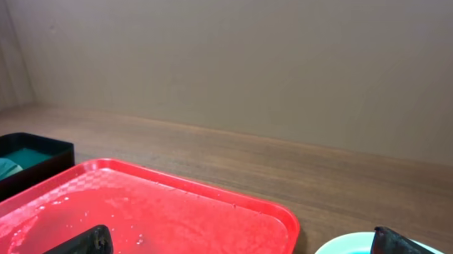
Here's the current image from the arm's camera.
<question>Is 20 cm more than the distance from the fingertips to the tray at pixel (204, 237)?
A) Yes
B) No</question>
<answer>B</answer>
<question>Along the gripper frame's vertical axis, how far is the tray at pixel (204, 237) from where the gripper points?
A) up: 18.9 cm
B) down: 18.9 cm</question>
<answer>B</answer>
